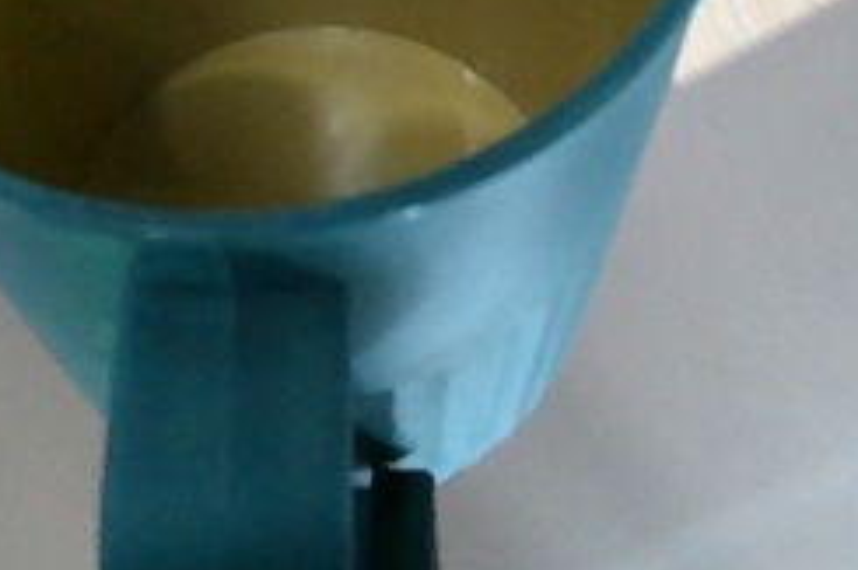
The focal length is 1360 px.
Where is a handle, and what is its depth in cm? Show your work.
Position in the image: (229, 491)
Opposite edges: (106, 472), (351, 472)
Size in the image = 351 - 106 = 245 px
Real size ~ 1.7 cm
Distance from the camera = focal length * real size / size in the image = 1360 * 1.7 / 245 = 9.4 cm
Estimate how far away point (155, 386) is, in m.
0.10
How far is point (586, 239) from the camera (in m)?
0.12
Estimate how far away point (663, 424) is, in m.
0.68
